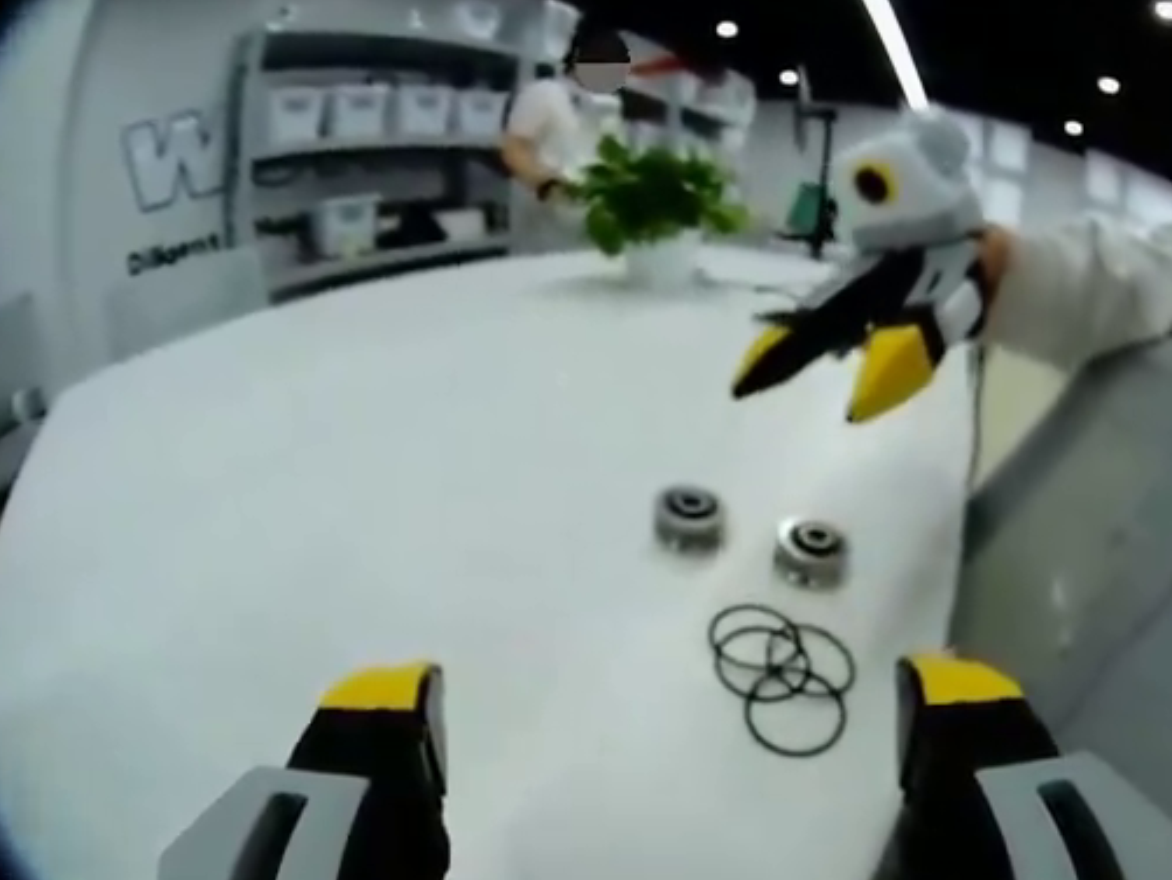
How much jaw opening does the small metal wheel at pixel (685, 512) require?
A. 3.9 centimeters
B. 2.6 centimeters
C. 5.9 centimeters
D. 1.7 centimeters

A

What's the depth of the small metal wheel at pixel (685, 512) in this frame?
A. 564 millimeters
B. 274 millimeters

B

